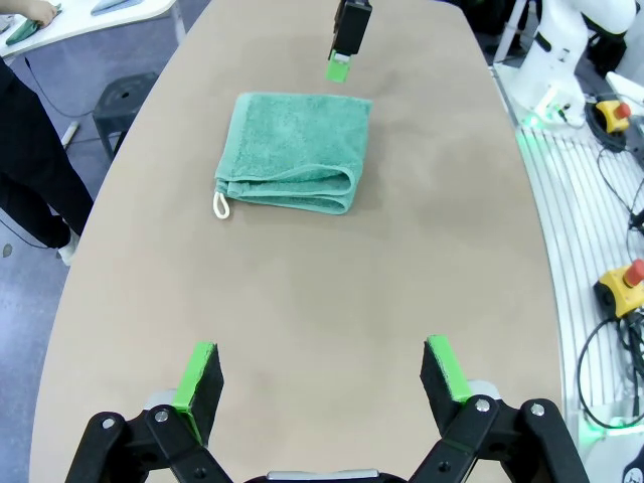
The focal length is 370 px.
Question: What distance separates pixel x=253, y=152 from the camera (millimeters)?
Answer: 443

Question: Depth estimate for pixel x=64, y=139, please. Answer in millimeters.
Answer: 1670

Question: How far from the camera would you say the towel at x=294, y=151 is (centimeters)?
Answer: 43.6

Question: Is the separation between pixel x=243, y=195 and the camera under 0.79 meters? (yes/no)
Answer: yes

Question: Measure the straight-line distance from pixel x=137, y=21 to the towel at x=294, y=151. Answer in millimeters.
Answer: 717

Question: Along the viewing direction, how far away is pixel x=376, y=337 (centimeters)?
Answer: 35.7

